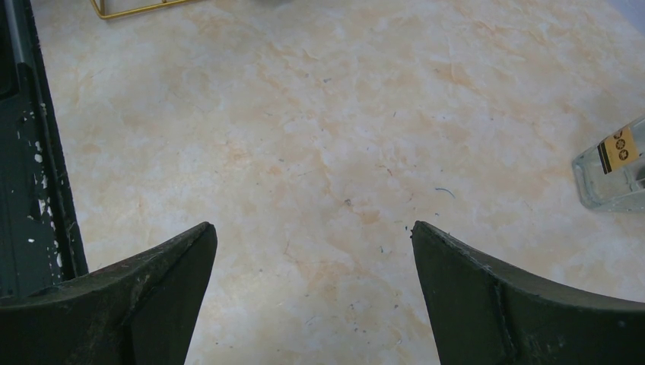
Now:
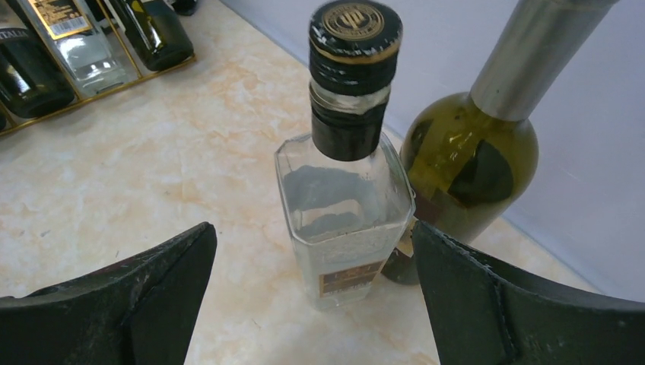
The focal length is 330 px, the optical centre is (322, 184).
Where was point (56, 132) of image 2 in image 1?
out of view
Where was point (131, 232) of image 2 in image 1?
[406, 98]
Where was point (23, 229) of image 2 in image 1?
[307, 72]
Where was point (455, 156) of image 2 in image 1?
out of view
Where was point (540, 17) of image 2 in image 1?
out of view
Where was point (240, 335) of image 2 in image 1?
[514, 211]
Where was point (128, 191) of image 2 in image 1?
[399, 60]
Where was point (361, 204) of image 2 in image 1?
out of view
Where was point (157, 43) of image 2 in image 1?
out of view
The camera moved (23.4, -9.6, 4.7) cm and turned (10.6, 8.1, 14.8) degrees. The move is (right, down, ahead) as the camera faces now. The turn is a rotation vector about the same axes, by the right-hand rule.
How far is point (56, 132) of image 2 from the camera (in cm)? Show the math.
Same point in image 1: out of view, so can't triangulate
Depth ≈ 43.4 cm
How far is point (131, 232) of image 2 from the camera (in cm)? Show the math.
Same point in image 1: (406, 98)
Lens distortion: small
Corrected for the turn = (406, 98) rotated by (-10.6, -8.1, -14.8) degrees = (341, 150)
Parallax in x = 341 - 131 = 210 px
Pixels from centre = 341 - 322 = 19 px
Depth = (focal length × move right - pixels from centre × move ahead) / parallax = (330 × 23.4 - 19 × 4.7) / 210 = (7722 - 89.3) / 210 = 7632.7 / 210 = 36.3 cm
